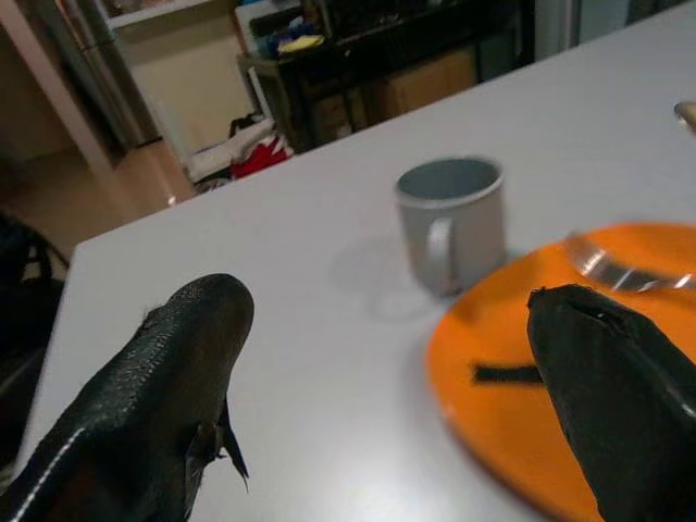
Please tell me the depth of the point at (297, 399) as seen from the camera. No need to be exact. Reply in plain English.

The distance between the lens and the point at (297, 399) is 29 cm.

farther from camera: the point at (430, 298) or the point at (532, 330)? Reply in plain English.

Ranking the point at (430, 298) and the point at (532, 330) by depth, the farther comes out as the point at (430, 298).

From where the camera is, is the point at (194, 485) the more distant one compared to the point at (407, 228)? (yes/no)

no

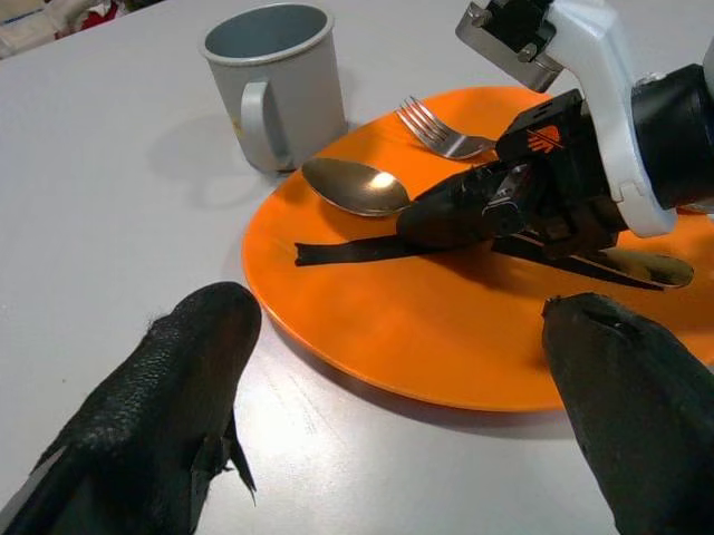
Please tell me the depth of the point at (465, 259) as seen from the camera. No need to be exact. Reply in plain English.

The distance between the lens and the point at (465, 259) is 23 cm.

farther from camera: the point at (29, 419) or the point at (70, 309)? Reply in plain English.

Ranking the point at (29, 419) and the point at (70, 309) by depth, the farther comes out as the point at (70, 309).

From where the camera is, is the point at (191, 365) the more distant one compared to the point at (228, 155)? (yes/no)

no

